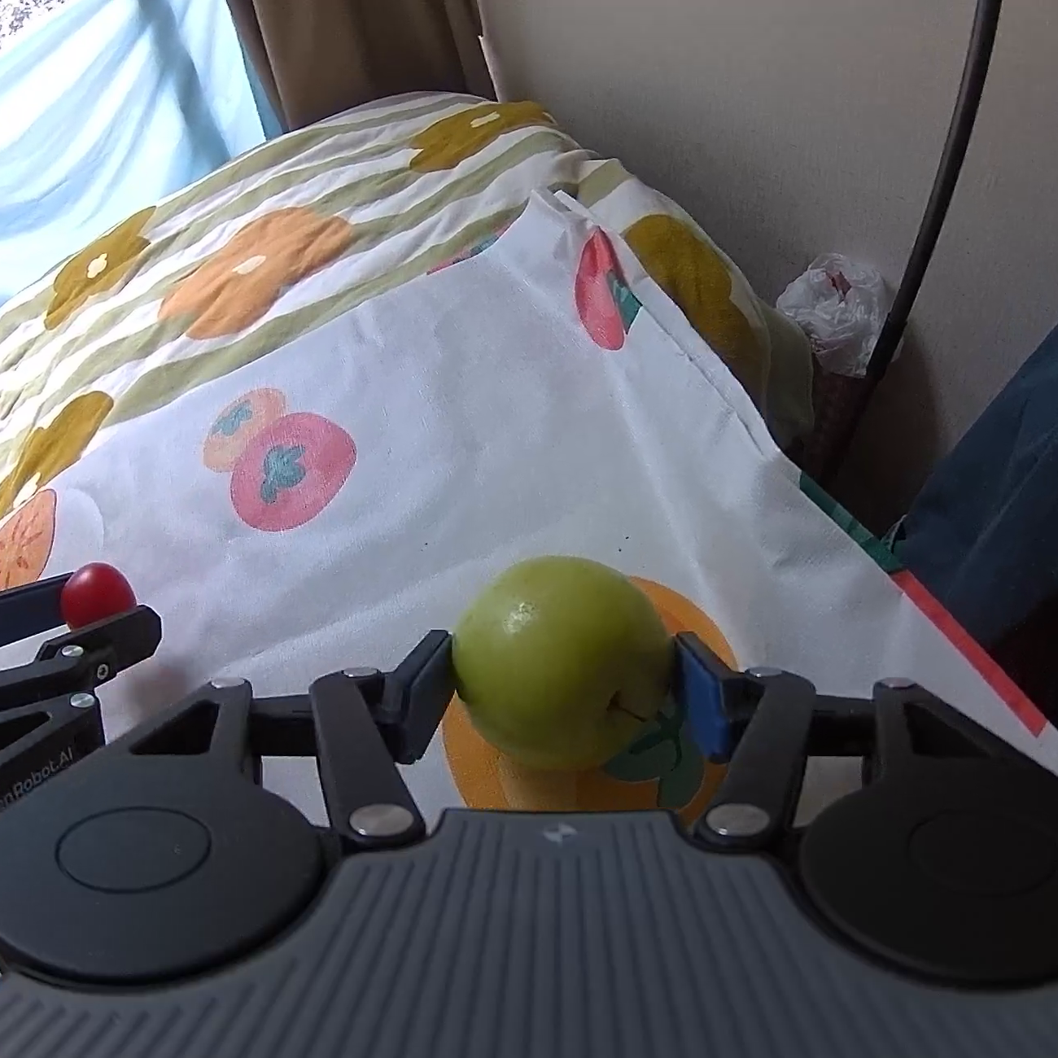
Could you work out how the fruit-print cloth at pixel <316, 509> must move to reach the green apple at pixel <560, 655>, in terms of the camera's left/right, up/down and forward/back? Answer in cm. Right 9.4 centimeters, down 2.8 centimeters and back 10.5 centimeters.
Quick check: is the green apple at pixel <560, 655> less than 8 centimeters wide? Answer yes or no. Yes.
